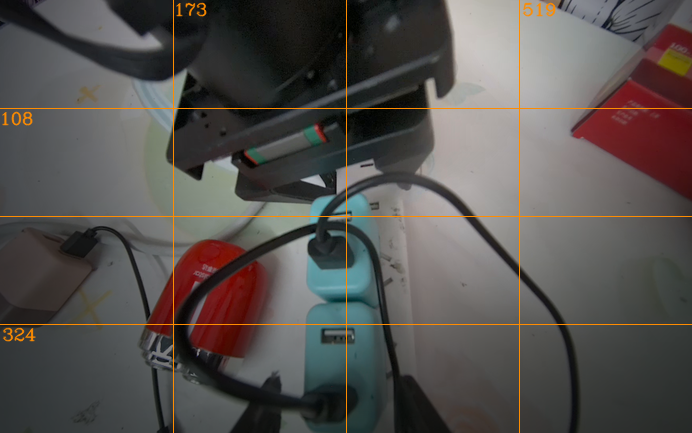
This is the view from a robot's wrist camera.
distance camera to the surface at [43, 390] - 152 mm
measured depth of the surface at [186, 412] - 146 mm
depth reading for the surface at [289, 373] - 152 mm
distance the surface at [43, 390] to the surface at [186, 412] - 95 mm
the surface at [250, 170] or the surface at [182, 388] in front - the surface at [250, 170]
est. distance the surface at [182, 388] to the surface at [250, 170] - 136 mm
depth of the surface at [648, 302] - 163 mm
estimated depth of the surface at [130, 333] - 164 mm
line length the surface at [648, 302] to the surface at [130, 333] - 323 mm
